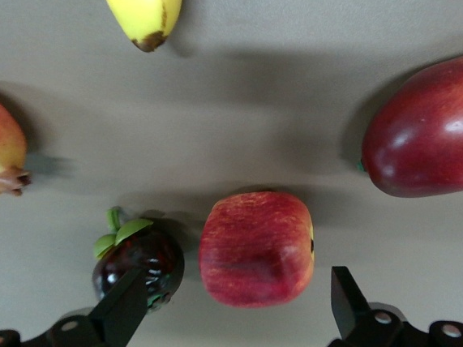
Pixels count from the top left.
The left/right gap between the gripper fingers and the apple seen at (x=256, y=239) measures 8 mm right.
The left/right gap between the gripper fingers and the dark round fruit seen at (x=148, y=250) measures 62 mm left.
Along the tool axis, the apple seen at (x=256, y=239) sits beyond the tool tip by 9 mm.
In the camera picture, the vertical way to aim at the apple seen at (x=256, y=239) is up.
The gripper's remaining advance to be level with the dark round fruit seen at (x=148, y=250) is 37 mm.
